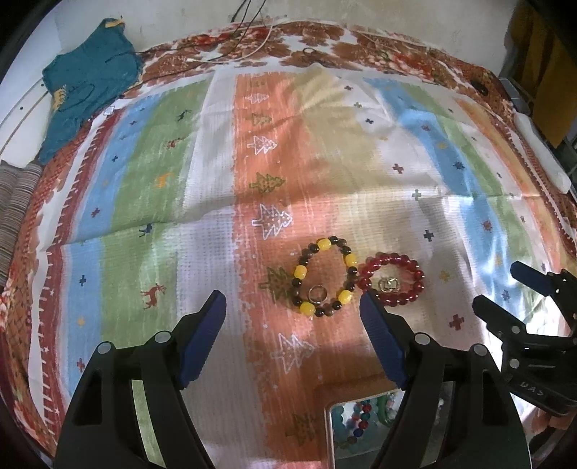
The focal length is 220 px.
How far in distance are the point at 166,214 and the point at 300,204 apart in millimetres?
160

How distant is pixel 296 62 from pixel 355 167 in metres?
0.404

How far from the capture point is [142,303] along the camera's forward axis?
188 millimetres

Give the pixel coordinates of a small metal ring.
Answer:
[317,293]

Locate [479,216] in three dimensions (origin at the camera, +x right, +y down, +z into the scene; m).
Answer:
(0.294, -0.033, 0.256)

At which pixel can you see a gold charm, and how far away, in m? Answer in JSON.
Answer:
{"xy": [388, 284], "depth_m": 0.216}

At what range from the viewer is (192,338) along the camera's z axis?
0.074 meters

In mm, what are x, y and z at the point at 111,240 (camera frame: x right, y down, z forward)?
(-230, 3, 213)

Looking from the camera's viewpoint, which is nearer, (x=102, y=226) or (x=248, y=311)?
(x=248, y=311)

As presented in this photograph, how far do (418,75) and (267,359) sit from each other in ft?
2.750

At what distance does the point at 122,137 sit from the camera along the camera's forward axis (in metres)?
0.306

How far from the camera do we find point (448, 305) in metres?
0.200

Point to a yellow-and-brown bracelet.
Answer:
[352,260]

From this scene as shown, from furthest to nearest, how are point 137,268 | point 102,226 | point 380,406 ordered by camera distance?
1. point 102,226
2. point 137,268
3. point 380,406

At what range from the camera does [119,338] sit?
0.168m

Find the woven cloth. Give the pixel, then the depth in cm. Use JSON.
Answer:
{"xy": [216, 180], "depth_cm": 26.1}

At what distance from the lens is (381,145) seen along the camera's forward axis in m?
0.301

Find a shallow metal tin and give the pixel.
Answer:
[329, 433]

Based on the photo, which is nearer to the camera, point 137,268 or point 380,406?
point 380,406

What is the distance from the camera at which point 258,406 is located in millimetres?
152

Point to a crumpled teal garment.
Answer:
[87,83]

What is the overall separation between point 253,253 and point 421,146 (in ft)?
1.071

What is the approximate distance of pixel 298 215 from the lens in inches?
9.32
